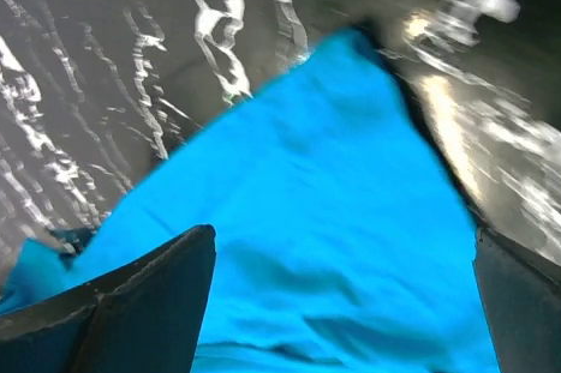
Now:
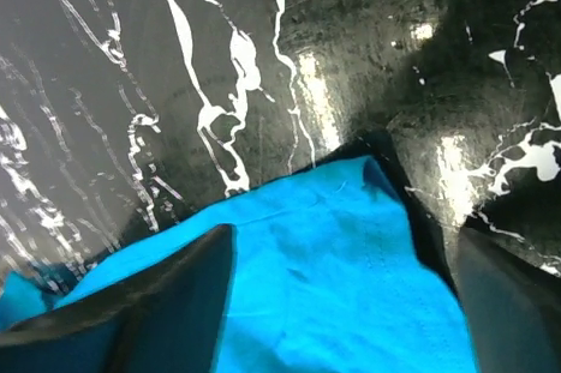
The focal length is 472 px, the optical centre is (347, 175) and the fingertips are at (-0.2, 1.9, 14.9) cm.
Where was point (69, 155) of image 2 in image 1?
[81, 96]
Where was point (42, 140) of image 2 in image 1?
[56, 86]
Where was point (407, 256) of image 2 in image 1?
[401, 128]
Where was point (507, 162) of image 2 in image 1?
[474, 10]
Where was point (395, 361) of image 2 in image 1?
[396, 248]
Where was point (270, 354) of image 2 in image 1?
[276, 264]
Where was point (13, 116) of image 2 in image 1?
[28, 66]
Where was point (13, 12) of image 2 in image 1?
out of view
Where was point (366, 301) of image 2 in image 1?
[365, 186]
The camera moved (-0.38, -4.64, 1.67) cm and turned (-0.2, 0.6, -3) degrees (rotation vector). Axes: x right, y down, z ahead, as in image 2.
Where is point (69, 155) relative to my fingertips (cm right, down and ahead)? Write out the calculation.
In image 1: (81, 96)
Lens distortion: small
With the camera's turn undone = (81, 96) rotated by (0.2, -0.6, 3) degrees = (79, 80)
Shift in y = 80 - 155 = -75 px
Pixels from centre = 80 - 175 = -95 px
Depth = (focal length × move down - pixels from centre × move ahead) / shift = (472 × (-4.64) - (-95) × 1.67) / (-75) = (-2190.08 - (-158.65)) / (-75) = -2031.43 / (-75) = 27.1 cm
Right of the camera ≈ -16.2 cm
Down from the camera ≈ -1.2 cm
Offset = (right, down, depth) - fingertips = (-16.2, -1.2, 27.1) - (-0.2, 1.9, 14.9) = (-16.0, -3.1, 12.2) cm
If I closed now, would that point be between the fingertips? no
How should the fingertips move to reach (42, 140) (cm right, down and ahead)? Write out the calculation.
In image 1: (56, 86)
Lens distortion: small
With the camera's turn undone = (56, 86) rotated by (0.2, -0.6, 3) degrees = (54, 68)
Shift in y = 68 - 140 = -72 px
Pixels from centre = 68 - 175 = -107 px
Depth = (focal length × move down - pixels from centre × move ahead) / shift = (472 × (-4.64) - (-107) × 1.67) / (-72) = (-2190.08 - (-178.69)) / (-72) = -2011.39 / (-72) = 27.9 cm
Right of the camera ≈ -18.2 cm
Down from the camera ≈ -2.1 cm
Offset = (right, down, depth) - fingertips = (-18.2, -2.1, 27.9) - (-0.2, 1.9, 14.9) = (-18.0, -4.0, 13.0) cm
If I closed now, would that point be between the fingertips? no
